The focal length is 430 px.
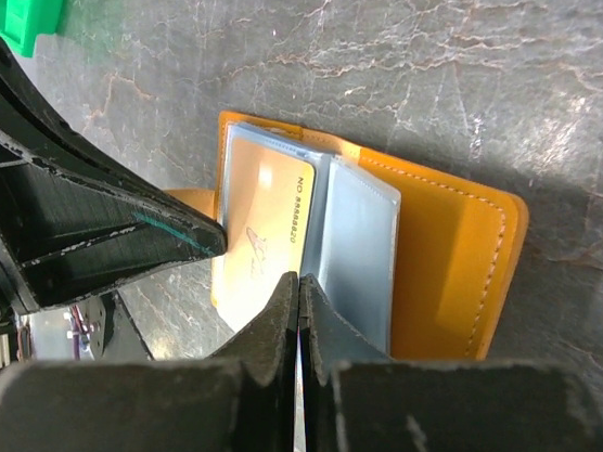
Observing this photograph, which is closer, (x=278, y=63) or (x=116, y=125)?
(x=278, y=63)

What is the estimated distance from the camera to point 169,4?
242 mm

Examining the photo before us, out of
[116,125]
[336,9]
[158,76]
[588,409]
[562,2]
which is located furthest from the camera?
[116,125]

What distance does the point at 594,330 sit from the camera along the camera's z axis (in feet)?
0.324

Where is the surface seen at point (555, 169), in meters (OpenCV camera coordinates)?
(0.061, -0.014, 0.101)

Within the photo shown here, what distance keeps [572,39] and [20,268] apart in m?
0.191

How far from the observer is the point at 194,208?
192mm

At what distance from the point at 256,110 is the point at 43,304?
121mm

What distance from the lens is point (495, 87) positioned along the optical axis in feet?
0.362

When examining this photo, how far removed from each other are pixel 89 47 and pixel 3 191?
0.256 metres

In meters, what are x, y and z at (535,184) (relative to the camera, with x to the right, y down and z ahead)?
(0.058, -0.010, 0.105)

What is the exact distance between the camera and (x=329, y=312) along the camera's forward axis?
105 millimetres

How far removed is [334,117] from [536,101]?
6.9cm

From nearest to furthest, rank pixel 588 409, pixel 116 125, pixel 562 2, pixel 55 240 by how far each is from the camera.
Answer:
pixel 588 409, pixel 562 2, pixel 55 240, pixel 116 125

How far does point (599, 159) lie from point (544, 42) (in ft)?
0.101

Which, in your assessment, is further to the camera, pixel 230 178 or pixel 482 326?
pixel 230 178

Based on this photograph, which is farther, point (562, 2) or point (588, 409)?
point (562, 2)

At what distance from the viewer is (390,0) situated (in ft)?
0.432

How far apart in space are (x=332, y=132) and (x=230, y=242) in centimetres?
7.4

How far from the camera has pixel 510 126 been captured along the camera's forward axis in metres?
0.108

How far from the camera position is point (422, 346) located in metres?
0.123

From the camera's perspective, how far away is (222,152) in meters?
0.201

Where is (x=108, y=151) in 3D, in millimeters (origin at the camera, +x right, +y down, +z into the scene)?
(-158, -61, 348)
